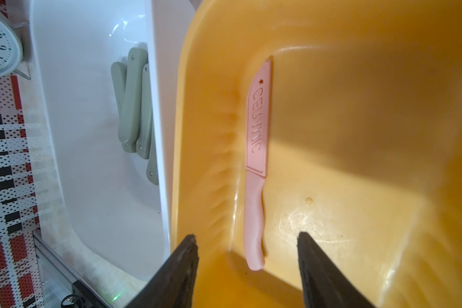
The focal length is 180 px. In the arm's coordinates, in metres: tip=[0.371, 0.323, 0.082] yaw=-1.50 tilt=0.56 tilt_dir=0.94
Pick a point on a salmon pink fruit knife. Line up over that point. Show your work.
Salmon pink fruit knife: at (254, 168)
Where the gripper would land: (278, 200)
Gap right in the image: about -0.020 m
Gap up in the image: about 0.026 m
Image right, in the arm's axes = (cos(yaw), sin(yaw)) = (cos(-1.50), sin(-1.50)) = (0.071, -0.997)
Image up, in the arm's axes = (-sin(yaw), cos(yaw)) = (0.997, 0.071)
Move = gap right * image right + gap up * image up = -0.020 * (0.071, -0.997) + 0.026 * (0.997, 0.071) = (0.025, 0.022) m
New position = tip + move = (0.371, 0.323) + (0.025, 0.022) = (0.396, 0.345) m
Distance to move = sqrt(0.025^2 + 0.022^2) = 0.033 m
Lined up before the move (within 0.02 m)? 0.033 >= 0.02, so no
